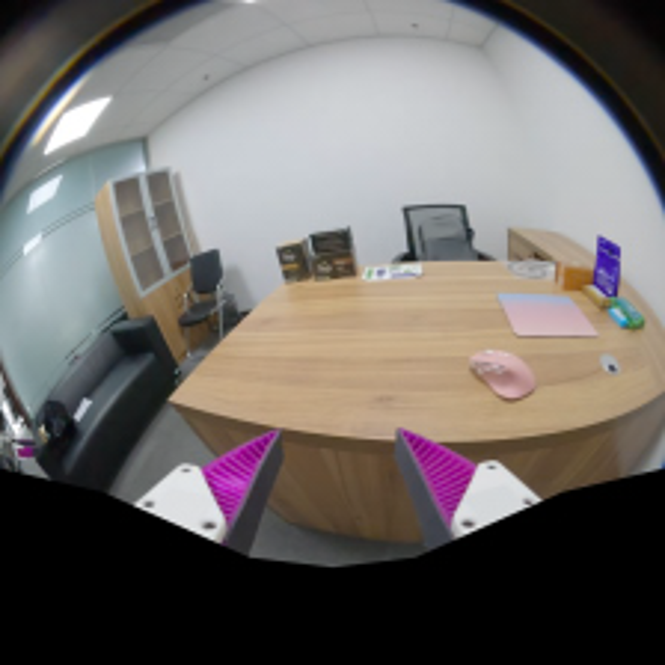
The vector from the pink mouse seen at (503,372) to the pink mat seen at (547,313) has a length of 31.7 centimeters.
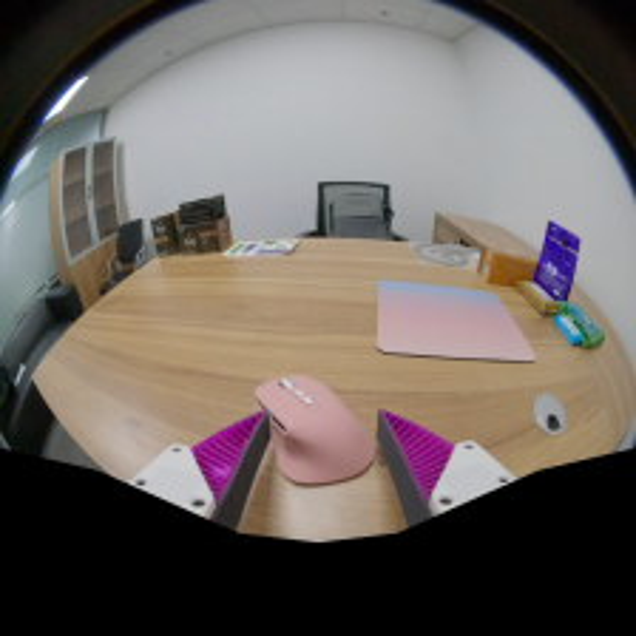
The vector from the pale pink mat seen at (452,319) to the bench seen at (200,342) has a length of 38.1 centimeters.
